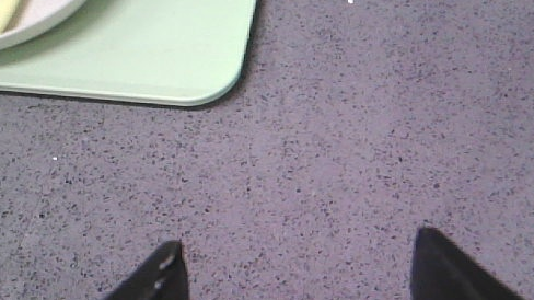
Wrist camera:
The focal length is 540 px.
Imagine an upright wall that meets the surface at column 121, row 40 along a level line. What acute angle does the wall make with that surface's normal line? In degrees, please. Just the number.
1
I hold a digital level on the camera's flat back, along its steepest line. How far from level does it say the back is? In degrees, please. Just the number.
32
